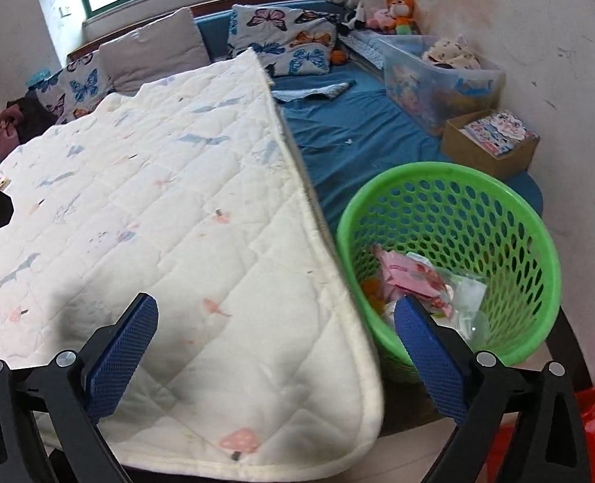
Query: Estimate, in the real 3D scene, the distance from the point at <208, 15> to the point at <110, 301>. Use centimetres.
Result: 177.3 centimetres
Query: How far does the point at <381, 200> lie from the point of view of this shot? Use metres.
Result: 0.350 metres
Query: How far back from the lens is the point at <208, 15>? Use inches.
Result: 50.6 inches
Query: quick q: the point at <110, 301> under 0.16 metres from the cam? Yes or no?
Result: no
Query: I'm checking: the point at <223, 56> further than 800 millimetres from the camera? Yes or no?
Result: yes
